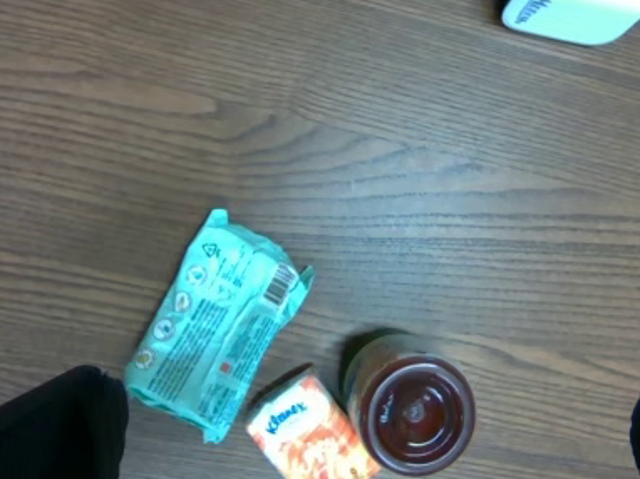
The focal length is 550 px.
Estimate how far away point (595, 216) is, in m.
0.398
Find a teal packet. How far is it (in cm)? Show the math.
Pixel: (240, 288)
Edges: (166, 411), (266, 238)
Size in pixels = sqrt((266 - 166)^2 + (411 - 238)^2) = 200 px
Actual size ≈ 11.5 cm
Depth = focal length * actual size / size in pixels = 550 * 11.5 / 200 = 31.6 cm
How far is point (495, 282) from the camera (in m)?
0.382
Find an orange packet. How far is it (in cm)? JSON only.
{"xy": [302, 432], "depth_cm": 32.8}
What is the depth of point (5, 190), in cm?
33.2
